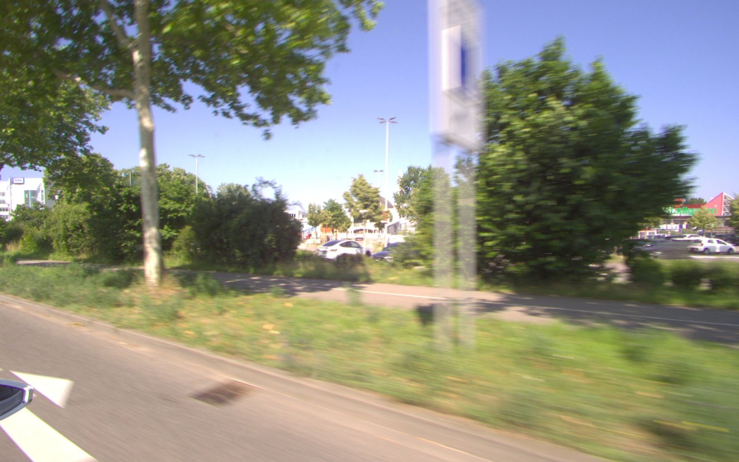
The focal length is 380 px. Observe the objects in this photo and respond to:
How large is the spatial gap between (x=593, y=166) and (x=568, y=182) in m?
0.85

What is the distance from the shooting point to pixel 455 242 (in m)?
12.3

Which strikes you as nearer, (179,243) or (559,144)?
(559,144)

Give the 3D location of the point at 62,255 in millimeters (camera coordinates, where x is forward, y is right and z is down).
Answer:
(31018, -24898, 1918)

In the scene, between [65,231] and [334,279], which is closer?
[334,279]

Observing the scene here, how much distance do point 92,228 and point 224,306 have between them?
85.7 ft

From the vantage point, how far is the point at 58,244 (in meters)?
29.1

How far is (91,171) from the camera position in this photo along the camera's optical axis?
22.4 metres

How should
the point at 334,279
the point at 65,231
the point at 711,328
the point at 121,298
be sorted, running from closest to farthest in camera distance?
the point at 711,328 < the point at 121,298 < the point at 334,279 < the point at 65,231

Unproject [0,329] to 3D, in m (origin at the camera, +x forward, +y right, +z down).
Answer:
(6.26, -6.05, 1.56)

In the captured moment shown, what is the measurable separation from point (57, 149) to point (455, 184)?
802 inches

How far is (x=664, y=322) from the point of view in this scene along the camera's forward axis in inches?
256

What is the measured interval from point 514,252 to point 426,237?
3.17 metres

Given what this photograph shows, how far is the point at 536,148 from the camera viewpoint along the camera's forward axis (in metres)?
10.5

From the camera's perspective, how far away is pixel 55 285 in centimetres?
935

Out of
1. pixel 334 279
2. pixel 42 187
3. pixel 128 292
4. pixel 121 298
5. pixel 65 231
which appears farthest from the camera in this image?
pixel 42 187

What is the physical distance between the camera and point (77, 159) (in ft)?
71.4

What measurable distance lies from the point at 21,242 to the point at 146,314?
166ft

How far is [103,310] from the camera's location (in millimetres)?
7092

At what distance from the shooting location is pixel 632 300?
871 centimetres

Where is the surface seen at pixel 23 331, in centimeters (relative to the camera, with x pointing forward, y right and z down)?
(621, -563, 158)

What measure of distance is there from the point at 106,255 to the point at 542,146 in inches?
1159
